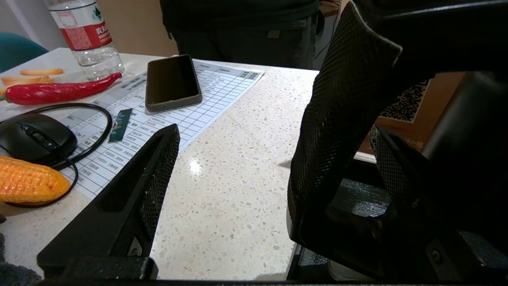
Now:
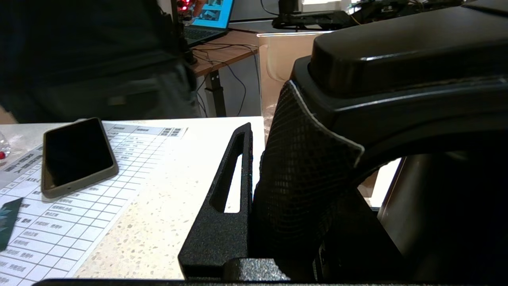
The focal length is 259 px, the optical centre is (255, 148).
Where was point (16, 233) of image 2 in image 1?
[128, 132]
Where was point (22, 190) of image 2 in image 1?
[131, 103]
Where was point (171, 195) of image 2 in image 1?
[242, 126]
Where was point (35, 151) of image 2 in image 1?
[141, 76]
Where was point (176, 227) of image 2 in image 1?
[242, 150]
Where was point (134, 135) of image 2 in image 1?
[217, 74]
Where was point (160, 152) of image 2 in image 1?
[237, 91]
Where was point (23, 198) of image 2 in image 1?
[132, 109]
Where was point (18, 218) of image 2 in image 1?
[129, 122]
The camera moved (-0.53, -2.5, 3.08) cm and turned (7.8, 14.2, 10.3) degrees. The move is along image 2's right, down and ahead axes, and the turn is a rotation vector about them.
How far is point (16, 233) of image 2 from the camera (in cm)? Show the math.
Same point in image 1: (128, 132)
Lens distortion: small
With the camera's turn undone = (128, 132) rotated by (-7.8, -14.2, -10.3) degrees = (36, 201)
Shift in y = 201 - 233 = -32 px
Pixels from centre = 201 - 148 = 53 px
Depth = (focal length * move down - pixels from centre * move ahead) / shift = (259 * (-2.5) - 53 * 3.08) / (-32) = (-647.5 - 163.24) / (-32) = -810.74 / (-32) = 25.3 cm
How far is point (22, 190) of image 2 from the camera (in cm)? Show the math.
Same point in image 1: (131, 103)
Lens distortion: too large to triangulate
Depth ~ 29.5 cm
